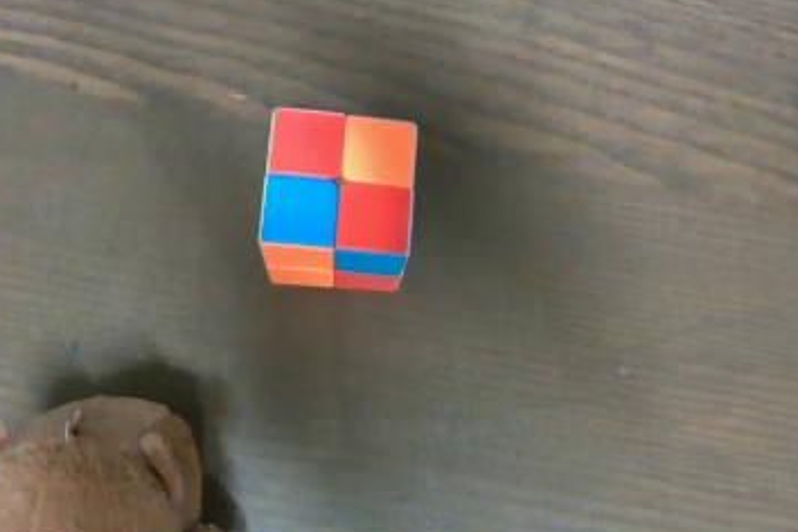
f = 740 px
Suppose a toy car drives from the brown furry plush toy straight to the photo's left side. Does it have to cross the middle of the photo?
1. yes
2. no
2
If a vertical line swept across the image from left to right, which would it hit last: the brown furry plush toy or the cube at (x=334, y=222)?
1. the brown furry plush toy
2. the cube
2
